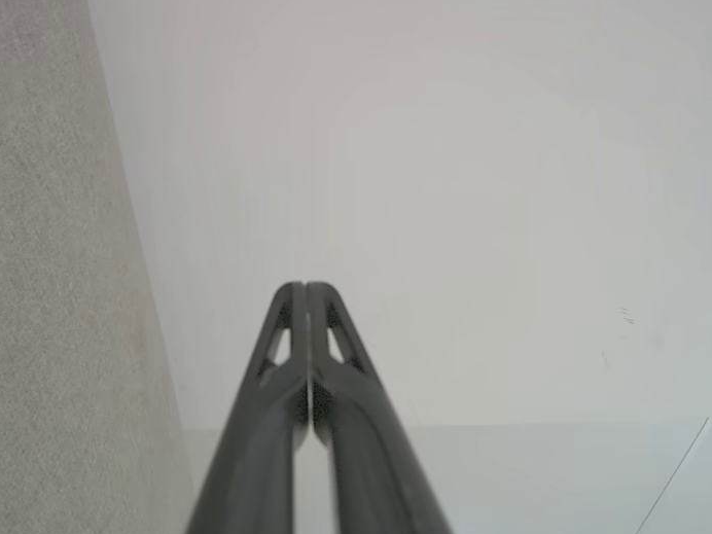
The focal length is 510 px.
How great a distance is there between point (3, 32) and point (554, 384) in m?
0.832

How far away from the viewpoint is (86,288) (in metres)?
0.287

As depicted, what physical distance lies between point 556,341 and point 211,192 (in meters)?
0.534

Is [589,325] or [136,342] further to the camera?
[589,325]

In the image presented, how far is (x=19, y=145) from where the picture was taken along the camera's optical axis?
0.213 metres

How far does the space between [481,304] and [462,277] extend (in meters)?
0.057

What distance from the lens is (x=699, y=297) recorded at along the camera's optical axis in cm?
71.8

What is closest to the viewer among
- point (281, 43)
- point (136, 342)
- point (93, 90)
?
point (93, 90)

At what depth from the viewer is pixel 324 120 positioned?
1.850ft

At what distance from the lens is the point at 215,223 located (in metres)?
0.640

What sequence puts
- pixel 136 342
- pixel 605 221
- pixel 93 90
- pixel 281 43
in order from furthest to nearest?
1. pixel 605 221
2. pixel 281 43
3. pixel 136 342
4. pixel 93 90

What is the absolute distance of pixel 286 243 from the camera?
66.4cm

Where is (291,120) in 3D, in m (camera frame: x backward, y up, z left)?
(-0.562, 0.167, 0.073)

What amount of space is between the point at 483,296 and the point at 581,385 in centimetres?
24.2

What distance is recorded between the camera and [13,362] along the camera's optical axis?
215mm

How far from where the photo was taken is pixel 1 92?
0.199 meters

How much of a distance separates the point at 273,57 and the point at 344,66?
0.252ft

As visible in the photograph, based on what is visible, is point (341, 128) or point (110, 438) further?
point (341, 128)

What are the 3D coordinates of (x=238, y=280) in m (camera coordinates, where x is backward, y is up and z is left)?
(-0.697, -0.018, 0.164)

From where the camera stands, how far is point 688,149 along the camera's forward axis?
0.586m

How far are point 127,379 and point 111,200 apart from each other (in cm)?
13.0

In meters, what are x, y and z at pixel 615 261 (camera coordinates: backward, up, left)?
(-0.691, 0.008, -0.337)

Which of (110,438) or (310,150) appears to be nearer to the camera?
(110,438)
